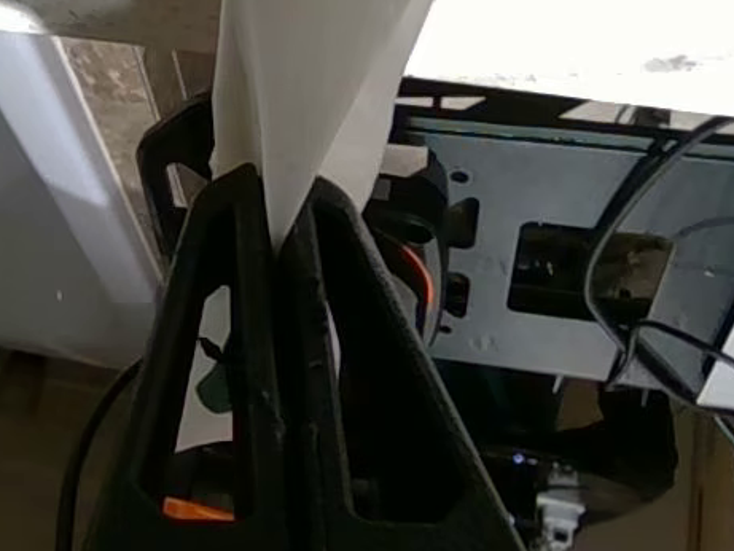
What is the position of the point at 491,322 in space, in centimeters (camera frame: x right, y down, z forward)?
(5.0, 1.9, 45.5)

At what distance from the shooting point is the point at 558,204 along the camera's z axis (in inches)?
15.45

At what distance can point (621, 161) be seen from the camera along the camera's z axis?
0.370 m

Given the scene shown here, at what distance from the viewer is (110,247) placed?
3.365ft

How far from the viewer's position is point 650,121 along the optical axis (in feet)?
1.201

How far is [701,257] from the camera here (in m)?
0.401

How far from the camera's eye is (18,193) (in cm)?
95.8

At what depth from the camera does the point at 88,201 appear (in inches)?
37.13

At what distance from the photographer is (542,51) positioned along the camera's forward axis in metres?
0.248

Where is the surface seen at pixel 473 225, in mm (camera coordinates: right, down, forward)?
(38, -20, 409)

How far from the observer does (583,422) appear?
1.984 m

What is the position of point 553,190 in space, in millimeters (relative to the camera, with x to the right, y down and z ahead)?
(64, -31, 387)

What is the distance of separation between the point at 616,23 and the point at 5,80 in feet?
2.102
